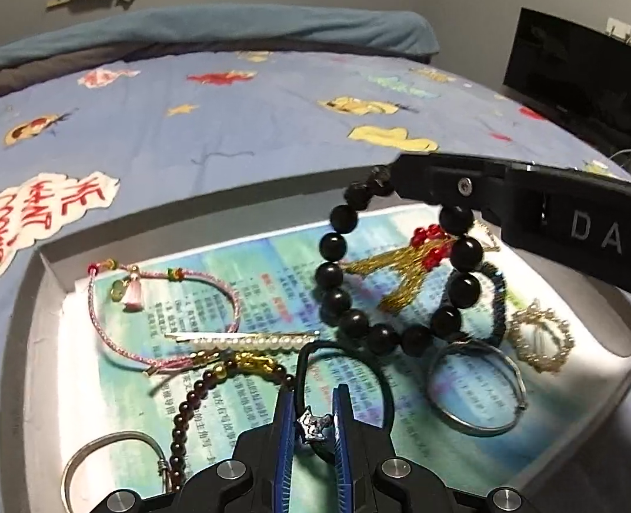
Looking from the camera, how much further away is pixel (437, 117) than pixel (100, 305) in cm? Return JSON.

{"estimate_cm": 34.3}

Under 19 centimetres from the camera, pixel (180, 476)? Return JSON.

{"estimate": true}

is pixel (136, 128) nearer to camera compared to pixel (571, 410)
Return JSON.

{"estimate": false}

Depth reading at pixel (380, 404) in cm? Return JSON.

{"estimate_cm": 13.8}

